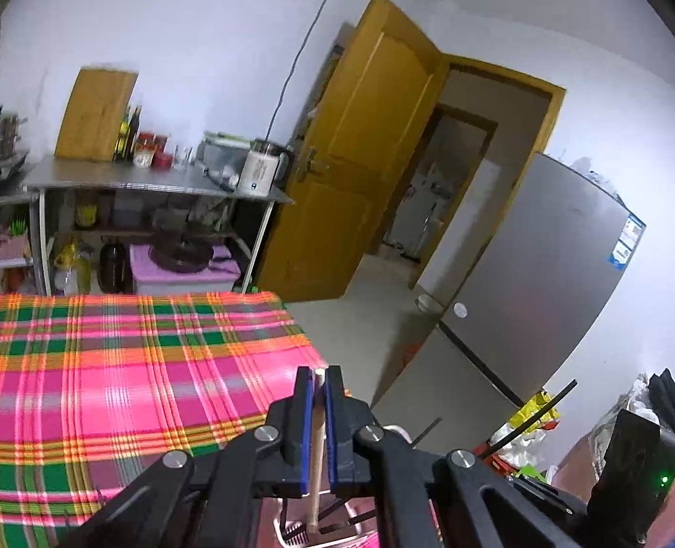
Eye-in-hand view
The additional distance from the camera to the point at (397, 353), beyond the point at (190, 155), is 0.66 metres.
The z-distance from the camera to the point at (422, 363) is 1.15 metres.
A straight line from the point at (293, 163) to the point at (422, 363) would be 1.01 metres long.
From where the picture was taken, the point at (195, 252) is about 1.25 metres away.
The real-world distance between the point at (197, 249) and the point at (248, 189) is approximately 0.37 metres.
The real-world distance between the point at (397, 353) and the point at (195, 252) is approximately 1.42 metres.
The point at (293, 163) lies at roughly 1.23 metres from the camera.
